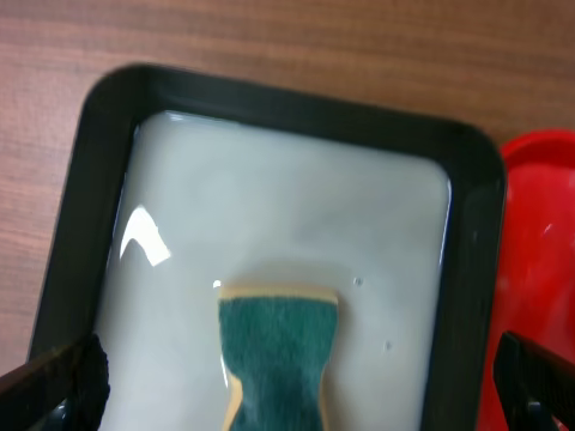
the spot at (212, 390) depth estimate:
197 mm
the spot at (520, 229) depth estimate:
205 mm
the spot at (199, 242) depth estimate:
203 mm
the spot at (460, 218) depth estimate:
195 mm
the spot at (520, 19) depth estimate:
219 mm
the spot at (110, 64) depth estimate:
215 mm
